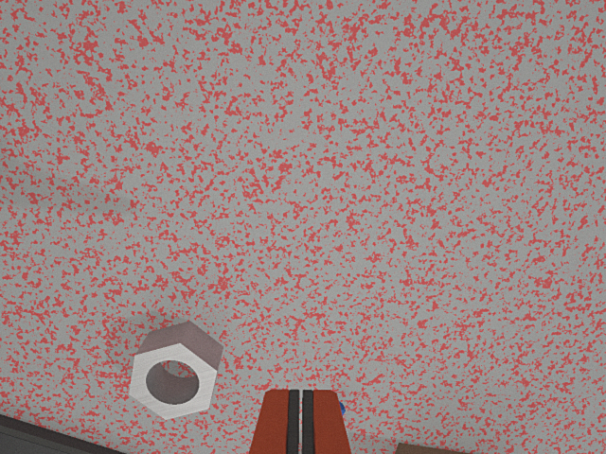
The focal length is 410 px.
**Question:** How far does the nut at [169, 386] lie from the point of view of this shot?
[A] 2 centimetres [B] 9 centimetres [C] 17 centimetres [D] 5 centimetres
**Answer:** [C]

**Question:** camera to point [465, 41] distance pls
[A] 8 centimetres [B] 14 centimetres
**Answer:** [B]

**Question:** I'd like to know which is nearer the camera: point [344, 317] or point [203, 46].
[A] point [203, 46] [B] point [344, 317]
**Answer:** [A]

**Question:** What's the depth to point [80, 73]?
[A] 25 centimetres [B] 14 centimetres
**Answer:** [B]

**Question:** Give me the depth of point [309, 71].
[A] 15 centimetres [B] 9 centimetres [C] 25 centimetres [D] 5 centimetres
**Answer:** [A]

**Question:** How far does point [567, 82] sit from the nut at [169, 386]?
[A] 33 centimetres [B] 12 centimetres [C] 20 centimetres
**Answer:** [C]

